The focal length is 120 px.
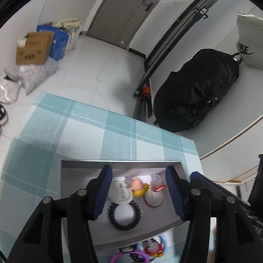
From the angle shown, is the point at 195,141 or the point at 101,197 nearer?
the point at 101,197

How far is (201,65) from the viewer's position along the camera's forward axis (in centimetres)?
38.0

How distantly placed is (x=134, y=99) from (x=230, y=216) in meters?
1.117

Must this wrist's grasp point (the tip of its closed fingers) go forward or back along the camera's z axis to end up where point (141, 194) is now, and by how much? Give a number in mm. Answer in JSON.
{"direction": "forward", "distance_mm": 47}

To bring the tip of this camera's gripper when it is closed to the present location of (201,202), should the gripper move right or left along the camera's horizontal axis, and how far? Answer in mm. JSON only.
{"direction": "right", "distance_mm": 35}

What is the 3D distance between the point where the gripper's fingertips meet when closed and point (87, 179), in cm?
8.5

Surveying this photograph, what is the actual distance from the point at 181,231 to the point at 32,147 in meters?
0.305

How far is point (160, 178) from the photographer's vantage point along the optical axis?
22.3cm

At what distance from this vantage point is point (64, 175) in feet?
0.479

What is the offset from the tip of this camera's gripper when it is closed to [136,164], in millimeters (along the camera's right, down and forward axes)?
(-1, 2, 32)

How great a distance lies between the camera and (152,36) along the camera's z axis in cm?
172.0

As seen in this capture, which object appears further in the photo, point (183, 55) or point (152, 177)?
point (183, 55)

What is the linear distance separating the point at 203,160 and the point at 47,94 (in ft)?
1.978

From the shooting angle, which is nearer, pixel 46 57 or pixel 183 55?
pixel 46 57

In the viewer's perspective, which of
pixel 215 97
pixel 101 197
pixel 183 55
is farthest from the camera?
pixel 183 55

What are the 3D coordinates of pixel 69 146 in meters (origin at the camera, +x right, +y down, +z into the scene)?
(-0.100, 0.023, 0.183)

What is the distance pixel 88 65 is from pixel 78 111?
1.146m

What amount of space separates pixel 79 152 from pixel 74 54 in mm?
1429

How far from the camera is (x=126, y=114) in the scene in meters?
0.937

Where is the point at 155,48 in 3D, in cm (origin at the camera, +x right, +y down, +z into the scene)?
(38.5, -140.3, 172.4)

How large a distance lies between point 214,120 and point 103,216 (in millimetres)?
515

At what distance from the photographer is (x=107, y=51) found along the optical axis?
5.118 feet

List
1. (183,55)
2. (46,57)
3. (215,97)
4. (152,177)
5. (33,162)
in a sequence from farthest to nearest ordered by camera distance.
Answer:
(183,55)
(46,57)
(215,97)
(152,177)
(33,162)

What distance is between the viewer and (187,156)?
1.004 feet

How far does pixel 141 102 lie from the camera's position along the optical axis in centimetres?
107.4

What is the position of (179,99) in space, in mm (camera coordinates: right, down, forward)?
(188, -127, 457)

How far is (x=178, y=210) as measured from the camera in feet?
0.220
